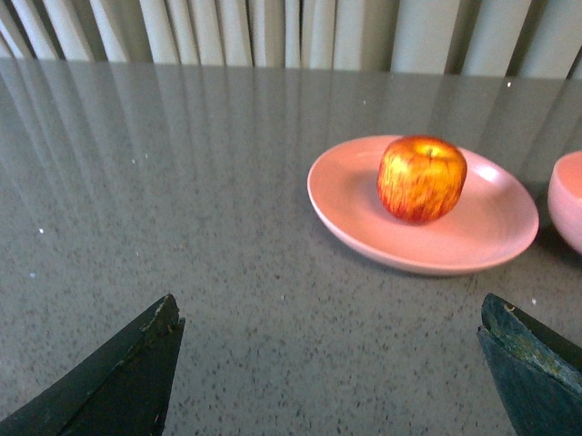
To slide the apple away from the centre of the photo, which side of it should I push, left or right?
Left

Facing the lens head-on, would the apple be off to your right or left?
Left

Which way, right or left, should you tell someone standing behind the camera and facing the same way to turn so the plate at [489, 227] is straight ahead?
Right

